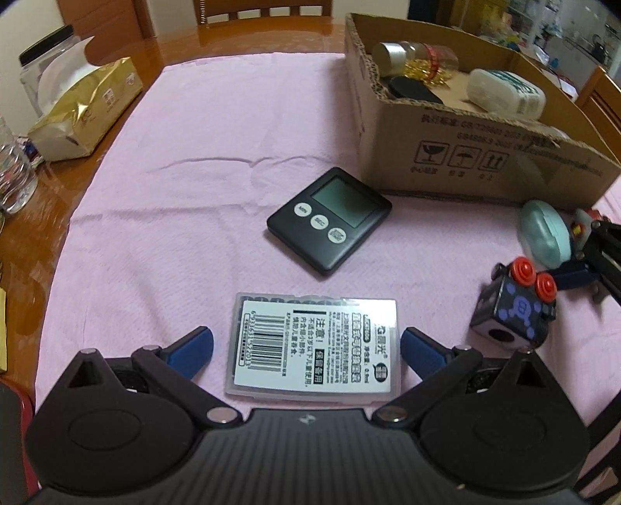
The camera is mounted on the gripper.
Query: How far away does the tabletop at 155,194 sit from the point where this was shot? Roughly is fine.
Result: About 20 cm.
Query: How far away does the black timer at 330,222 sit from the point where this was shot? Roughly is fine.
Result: About 18 cm.
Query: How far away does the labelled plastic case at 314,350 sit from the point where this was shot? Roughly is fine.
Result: About 15 cm.
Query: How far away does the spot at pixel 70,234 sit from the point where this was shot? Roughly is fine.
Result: About 18 cm.
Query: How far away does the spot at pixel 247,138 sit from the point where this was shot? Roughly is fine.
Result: About 23 cm.
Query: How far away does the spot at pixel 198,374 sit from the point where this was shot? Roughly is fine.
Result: About 14 cm.
